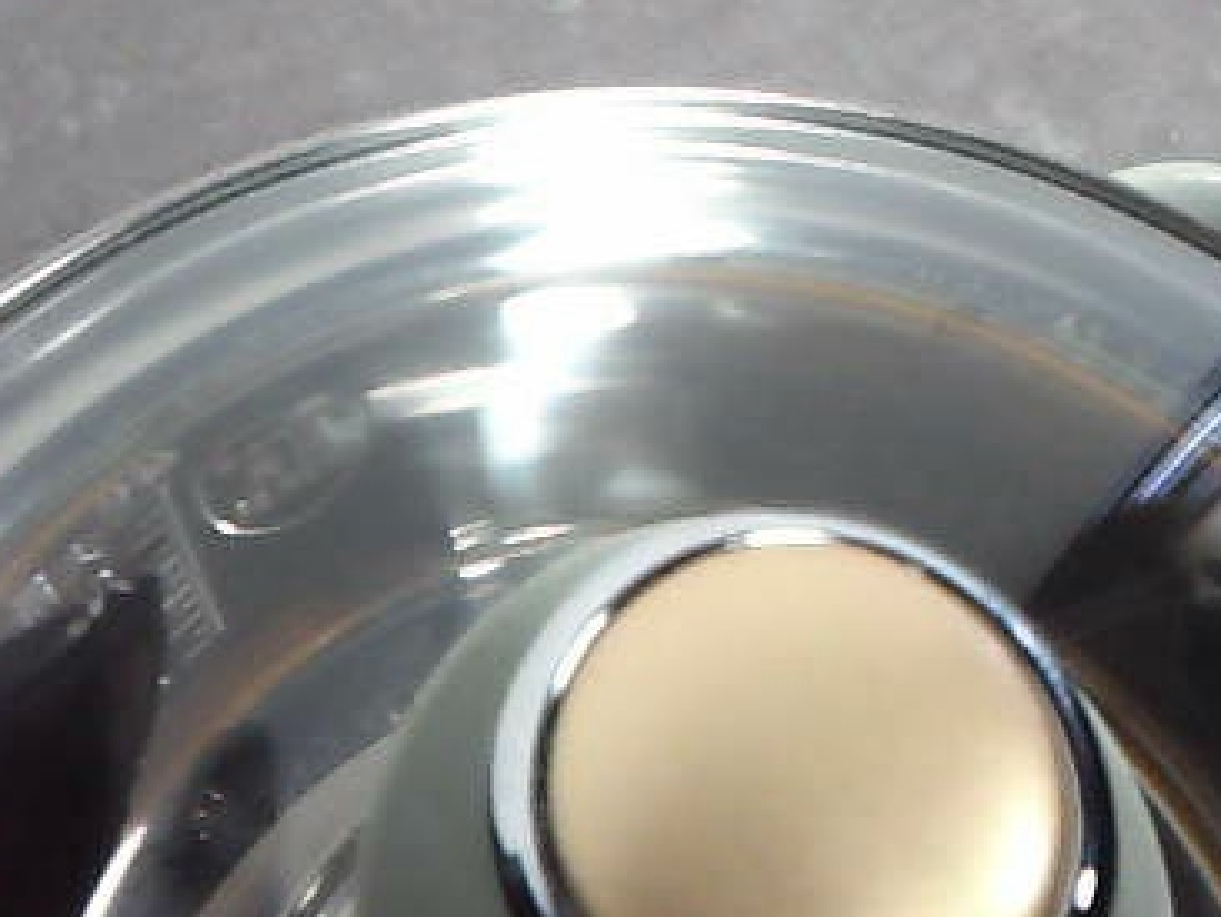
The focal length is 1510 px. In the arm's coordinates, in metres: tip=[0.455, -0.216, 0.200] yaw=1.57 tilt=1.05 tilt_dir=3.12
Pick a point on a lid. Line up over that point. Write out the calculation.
Lid: at (398, 361)
Spot straight below the gripper: (678, 618)
Gap right in the image ≈ -0.036 m
Gap up in the image ≈ 0.059 m
Image right, in the arm's axes = (cos(yaw), sin(yaw)) = (cos(1.57), sin(1.57)) = (0.001, 1.000)
Image up, in the arm's axes = (-sin(yaw), cos(yaw)) = (-1.000, 0.001)
Move = gap right × image right + gap up × image up = -0.036 × (0.001, 1.000) + 0.059 × (-1.000, 0.001) = (-0.059, -0.036) m
Goal = tip + move = (0.455, -0.216) + (-0.059, -0.036) = (0.396, -0.252) m
Length of the move = √((-0.059)² + (-0.036)²) = 0.069 m
Lined up before the move (within 0.02 m)? 0.069 ≥ 0.02, so no
